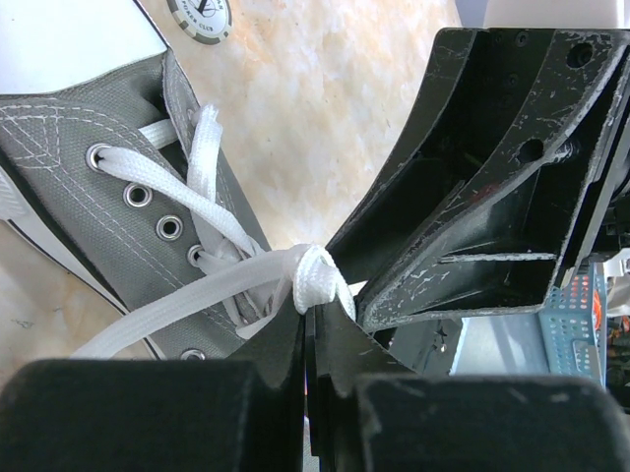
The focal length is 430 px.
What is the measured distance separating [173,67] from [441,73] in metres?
0.107

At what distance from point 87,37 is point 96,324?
0.107m

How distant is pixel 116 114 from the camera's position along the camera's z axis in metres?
0.133

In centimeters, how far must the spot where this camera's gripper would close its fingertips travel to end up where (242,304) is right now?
2.7

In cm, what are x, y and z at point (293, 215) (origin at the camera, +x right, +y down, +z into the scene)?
(-1.4, -1.3, 27.2)

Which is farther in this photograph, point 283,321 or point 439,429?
point 283,321

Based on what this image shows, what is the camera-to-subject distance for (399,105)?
1.315 ft

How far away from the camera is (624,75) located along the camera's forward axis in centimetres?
13.5

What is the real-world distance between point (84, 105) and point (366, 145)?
250mm

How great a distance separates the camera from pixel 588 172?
14.6 centimetres

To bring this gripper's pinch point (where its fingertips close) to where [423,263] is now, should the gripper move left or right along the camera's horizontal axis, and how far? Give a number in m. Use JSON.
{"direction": "right", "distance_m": 0.038}

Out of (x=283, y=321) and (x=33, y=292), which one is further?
(x=33, y=292)

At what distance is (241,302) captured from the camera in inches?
6.07

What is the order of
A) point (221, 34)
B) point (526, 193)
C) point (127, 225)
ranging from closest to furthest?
point (127, 225) < point (526, 193) < point (221, 34)

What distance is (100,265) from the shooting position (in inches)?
5.54

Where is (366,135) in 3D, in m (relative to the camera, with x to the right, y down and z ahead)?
(0.042, -0.083, 0.349)

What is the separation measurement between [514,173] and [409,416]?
0.417 ft

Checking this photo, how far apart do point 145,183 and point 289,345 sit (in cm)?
7.5

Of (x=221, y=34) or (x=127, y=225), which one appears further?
(x=221, y=34)

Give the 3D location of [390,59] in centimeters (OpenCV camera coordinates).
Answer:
(6.9, -16.3, 39.2)

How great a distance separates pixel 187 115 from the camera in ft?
0.520

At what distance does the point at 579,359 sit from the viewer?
75.8 cm

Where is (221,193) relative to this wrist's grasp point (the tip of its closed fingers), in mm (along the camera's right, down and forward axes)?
(-37, -37, 22)

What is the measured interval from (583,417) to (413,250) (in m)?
0.115

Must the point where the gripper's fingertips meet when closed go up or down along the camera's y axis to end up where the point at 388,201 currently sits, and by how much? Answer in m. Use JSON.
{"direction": "up", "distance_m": 0.033}

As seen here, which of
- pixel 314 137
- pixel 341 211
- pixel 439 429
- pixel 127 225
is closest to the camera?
pixel 439 429

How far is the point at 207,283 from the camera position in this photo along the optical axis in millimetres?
143
